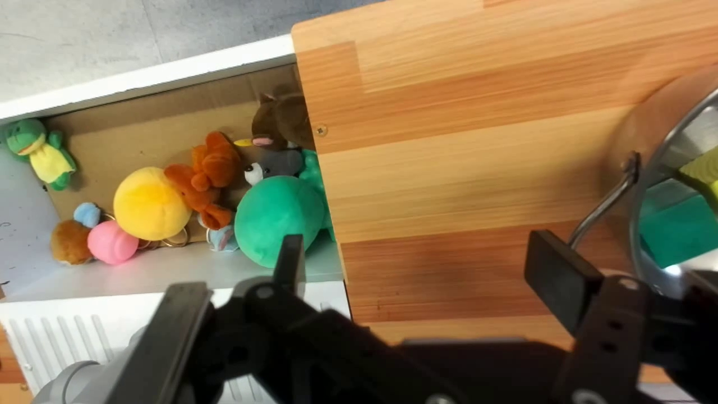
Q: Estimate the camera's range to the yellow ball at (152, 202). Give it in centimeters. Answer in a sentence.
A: Measured from the camera, the yellow ball at (152, 202) is 35.3 cm away.
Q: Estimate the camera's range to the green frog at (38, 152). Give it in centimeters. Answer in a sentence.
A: Measured from the camera, the green frog at (38, 152) is 38.8 cm away.
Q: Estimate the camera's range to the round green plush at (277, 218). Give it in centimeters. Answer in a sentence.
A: Measured from the camera, the round green plush at (277, 218) is 29.8 cm away.
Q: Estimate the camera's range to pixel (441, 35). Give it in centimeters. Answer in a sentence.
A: Measured from the camera, pixel (441, 35) is 22.5 cm away.
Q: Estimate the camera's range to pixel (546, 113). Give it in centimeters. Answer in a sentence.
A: Measured from the camera, pixel (546, 113) is 22.6 cm away.
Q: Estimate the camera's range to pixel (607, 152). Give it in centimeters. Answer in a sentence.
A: Measured from the camera, pixel (607, 152) is 22.5 cm away.
